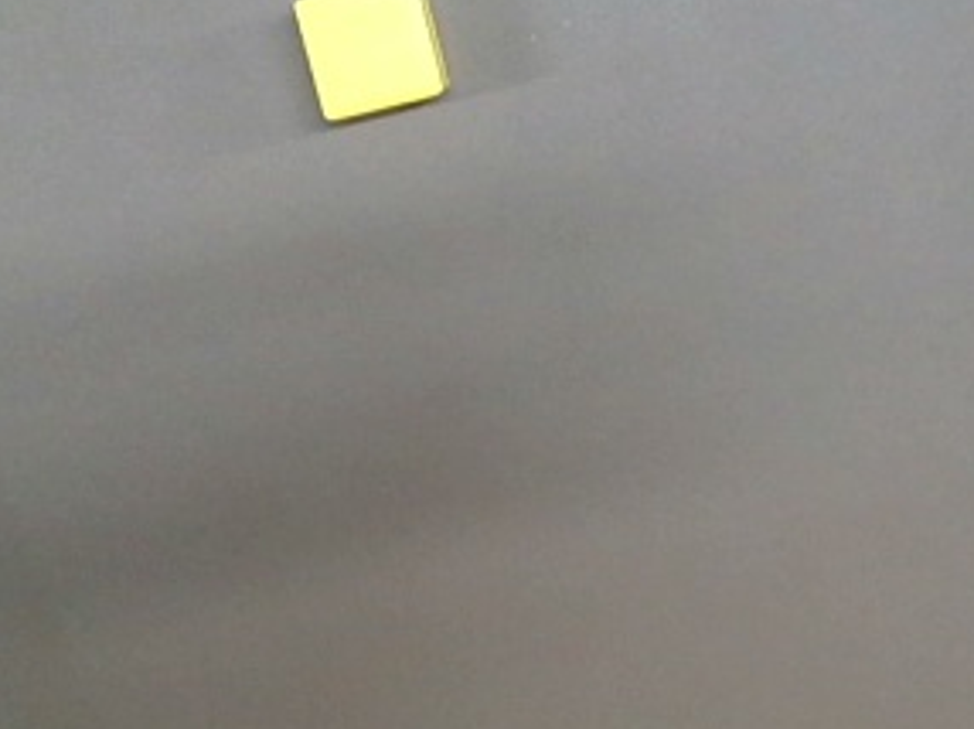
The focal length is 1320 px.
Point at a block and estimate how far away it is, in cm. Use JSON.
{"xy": [369, 35], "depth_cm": 53.9}
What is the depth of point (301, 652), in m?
0.649
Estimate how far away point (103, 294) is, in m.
0.598
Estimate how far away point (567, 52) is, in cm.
57.9
